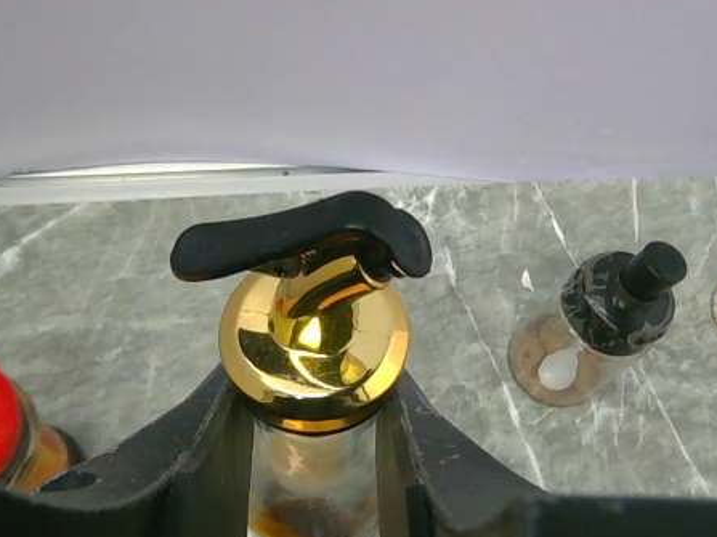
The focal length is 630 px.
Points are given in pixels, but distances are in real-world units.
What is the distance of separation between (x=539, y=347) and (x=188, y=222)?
0.859 feet

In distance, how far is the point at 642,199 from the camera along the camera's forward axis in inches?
20.97

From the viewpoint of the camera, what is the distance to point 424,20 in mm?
387

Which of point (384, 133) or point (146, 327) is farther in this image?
point (384, 133)

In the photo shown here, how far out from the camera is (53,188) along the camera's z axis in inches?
18.06

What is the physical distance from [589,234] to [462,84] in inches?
6.49

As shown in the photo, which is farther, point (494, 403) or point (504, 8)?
point (494, 403)

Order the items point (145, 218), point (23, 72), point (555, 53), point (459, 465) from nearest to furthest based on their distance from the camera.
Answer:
1. point (459, 465)
2. point (23, 72)
3. point (555, 53)
4. point (145, 218)

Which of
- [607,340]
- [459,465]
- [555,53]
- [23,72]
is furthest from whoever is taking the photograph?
[555,53]

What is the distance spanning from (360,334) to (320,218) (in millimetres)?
31

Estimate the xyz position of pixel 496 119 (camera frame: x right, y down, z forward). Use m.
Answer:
(0.103, -0.111, 0.474)

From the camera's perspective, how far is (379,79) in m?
0.42

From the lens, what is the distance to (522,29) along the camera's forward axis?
0.40 meters

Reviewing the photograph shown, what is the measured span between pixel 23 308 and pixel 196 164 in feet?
0.53

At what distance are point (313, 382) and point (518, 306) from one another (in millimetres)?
370

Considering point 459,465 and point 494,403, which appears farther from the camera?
point 494,403

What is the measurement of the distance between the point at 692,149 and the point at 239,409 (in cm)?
53.3

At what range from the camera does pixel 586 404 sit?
1.417 feet

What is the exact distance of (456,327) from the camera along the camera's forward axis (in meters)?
0.45

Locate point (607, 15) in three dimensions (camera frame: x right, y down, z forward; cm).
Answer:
(15.5, -15.8, 39.9)

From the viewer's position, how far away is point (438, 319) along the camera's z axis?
0.45 meters

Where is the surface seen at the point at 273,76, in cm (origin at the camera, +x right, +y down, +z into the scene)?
(-5.5, -12.5, 41.2)

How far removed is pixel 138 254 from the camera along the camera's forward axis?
44.0cm
